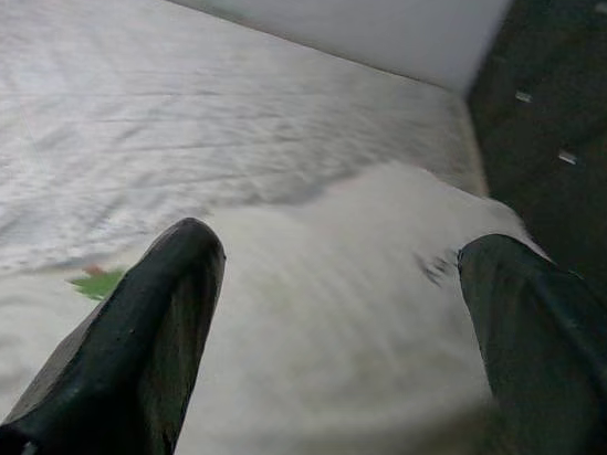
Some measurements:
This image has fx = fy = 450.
### Which is closer to the camera if you compare the point at (142,304) and the point at (275,361)?
The point at (142,304) is closer to the camera.

### How much distance separates the camera from the pillow located at (337,326)?
0.326 metres, roughly.

### How far do you reckon the point at (182,282) is from the pillow located at (337,326)?
I'd say 0.262 metres.

